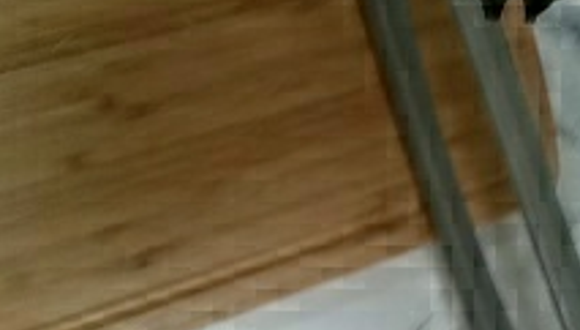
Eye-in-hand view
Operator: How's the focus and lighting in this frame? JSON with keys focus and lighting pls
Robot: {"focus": "blurry", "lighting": "dim"}
Operator: Estimate the real-world distance between the point at (494, 36) and the spot seen at (537, 227). In inches, please. Digits only.
Robot: 3.5
Operator: Estimate the camera's range to the point at (319, 249). In inches, please. Digits only.
Robot: 15.6
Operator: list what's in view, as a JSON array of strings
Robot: ["wooden board with a groove near its edge", "two long grey bars", "white and grey surface", "black object at the top right, partly cut off"]
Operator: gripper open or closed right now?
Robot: looks open, if the two bars are its fingers
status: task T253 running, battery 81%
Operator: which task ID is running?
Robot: T253
Operator: distance camera the spot seen at (537, 227)
In inches, please. Digits only.
Robot: 13.7
